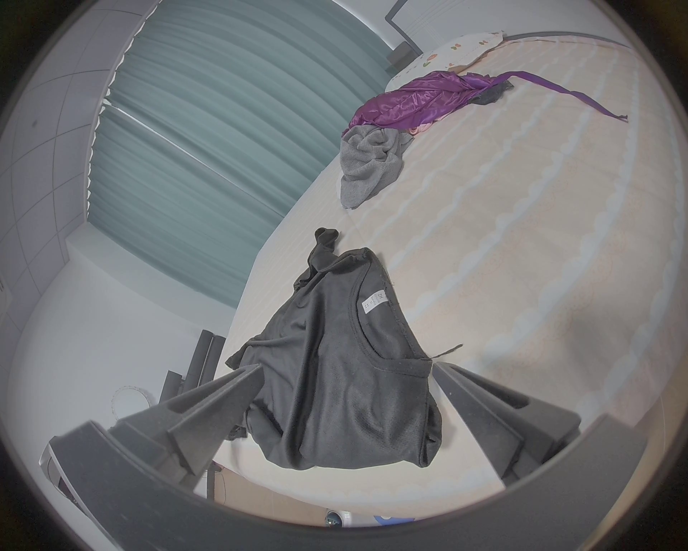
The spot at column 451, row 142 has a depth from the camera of 25.4 centimeters.
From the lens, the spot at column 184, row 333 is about 186.5 centimeters away.
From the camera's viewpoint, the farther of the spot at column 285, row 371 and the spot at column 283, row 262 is the spot at column 283, row 262.
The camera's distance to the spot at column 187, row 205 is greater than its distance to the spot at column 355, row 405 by 125.6 centimeters.
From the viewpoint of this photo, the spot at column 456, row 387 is 6.7 centimeters away.
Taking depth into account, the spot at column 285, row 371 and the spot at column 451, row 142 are 49.8 centimeters apart.
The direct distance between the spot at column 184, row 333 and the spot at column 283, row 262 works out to 231.8 centimeters.
